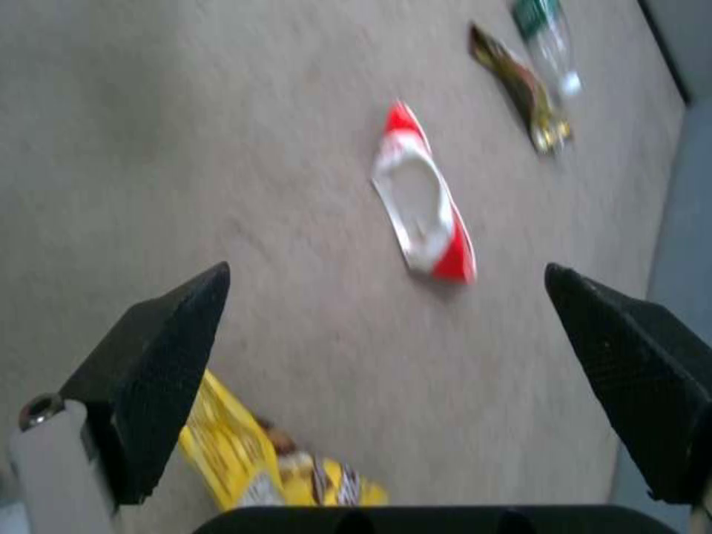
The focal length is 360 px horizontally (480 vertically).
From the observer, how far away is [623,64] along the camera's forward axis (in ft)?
2.572

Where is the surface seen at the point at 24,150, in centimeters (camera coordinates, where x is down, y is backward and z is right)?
(-5.7, -23.2, -21.5)

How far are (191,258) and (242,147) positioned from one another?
0.085m

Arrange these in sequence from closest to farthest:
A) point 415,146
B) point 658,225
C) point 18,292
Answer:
point 18,292 < point 415,146 < point 658,225

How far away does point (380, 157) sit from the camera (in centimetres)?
37.7

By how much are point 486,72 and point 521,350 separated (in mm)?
296

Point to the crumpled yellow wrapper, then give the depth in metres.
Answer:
(259, 452), 0.252 metres

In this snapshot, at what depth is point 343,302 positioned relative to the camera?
328 millimetres

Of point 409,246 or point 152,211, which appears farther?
point 409,246

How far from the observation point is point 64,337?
224 millimetres

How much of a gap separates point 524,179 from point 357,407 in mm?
357

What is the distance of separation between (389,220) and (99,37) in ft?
0.868

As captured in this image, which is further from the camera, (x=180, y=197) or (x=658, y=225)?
(x=658, y=225)

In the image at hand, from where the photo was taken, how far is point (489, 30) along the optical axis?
54.1 centimetres

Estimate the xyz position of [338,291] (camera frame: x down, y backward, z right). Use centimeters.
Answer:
(1.6, -32.8, -1.7)

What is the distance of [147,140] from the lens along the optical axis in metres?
0.270

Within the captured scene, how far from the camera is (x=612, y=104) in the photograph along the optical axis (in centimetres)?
71.1

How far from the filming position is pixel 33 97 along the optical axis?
0.786ft
